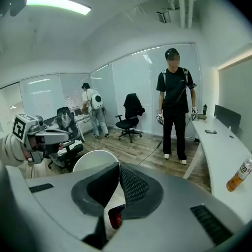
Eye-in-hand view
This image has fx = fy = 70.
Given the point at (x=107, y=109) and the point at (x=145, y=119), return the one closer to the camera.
point at (x=145, y=119)

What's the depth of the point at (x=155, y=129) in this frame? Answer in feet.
6.6

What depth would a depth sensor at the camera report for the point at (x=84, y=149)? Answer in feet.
5.6

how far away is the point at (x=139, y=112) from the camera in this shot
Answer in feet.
6.1

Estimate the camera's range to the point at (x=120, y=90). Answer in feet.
7.0

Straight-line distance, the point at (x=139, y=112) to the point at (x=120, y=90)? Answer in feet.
3.1

